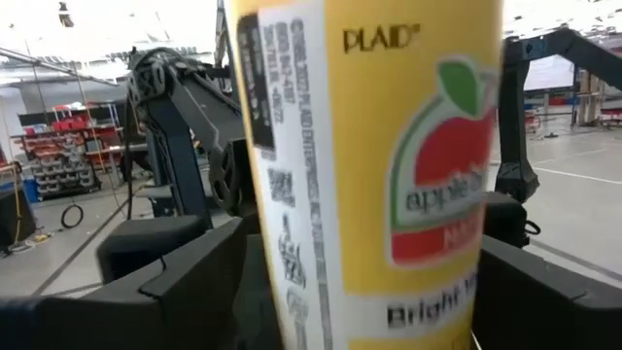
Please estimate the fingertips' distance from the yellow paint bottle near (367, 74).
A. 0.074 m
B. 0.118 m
A. 0.074 m
